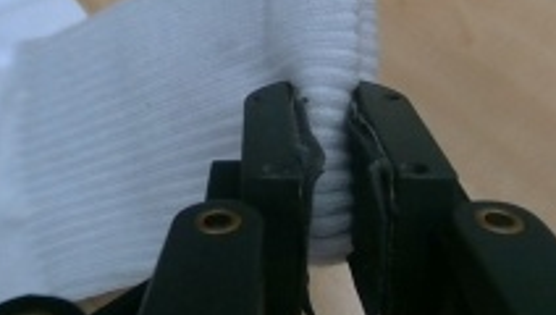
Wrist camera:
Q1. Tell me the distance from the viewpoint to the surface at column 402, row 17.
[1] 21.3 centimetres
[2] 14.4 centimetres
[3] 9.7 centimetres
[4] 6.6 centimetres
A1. 1

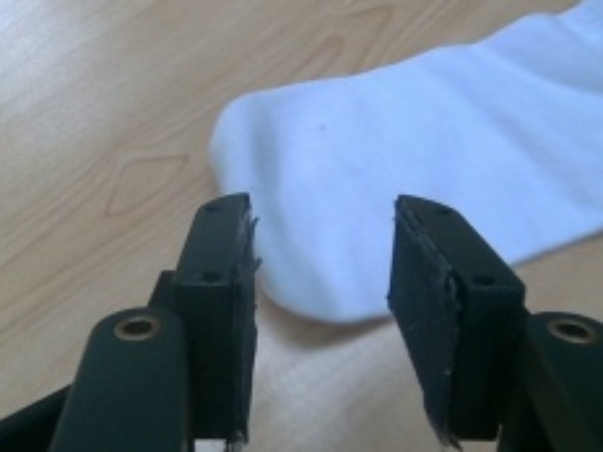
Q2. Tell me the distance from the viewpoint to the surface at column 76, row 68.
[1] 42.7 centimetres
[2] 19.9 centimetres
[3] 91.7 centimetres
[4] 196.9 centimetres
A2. 2

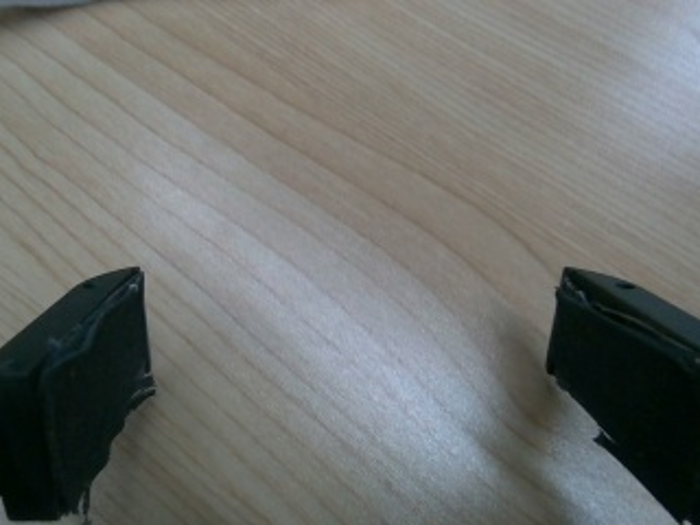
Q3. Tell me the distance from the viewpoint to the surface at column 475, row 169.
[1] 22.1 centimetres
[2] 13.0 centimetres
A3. 2

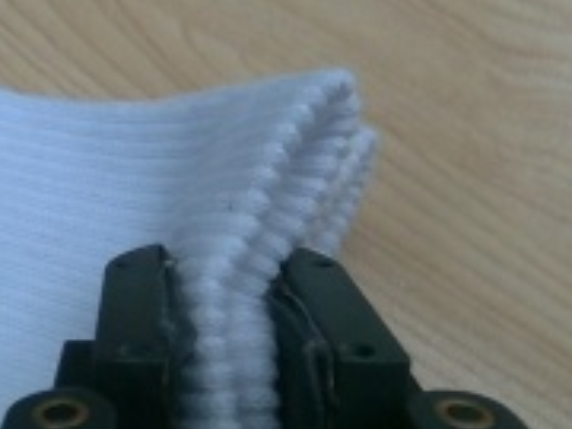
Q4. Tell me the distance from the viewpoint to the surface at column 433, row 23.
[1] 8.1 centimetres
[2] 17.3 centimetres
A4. 2

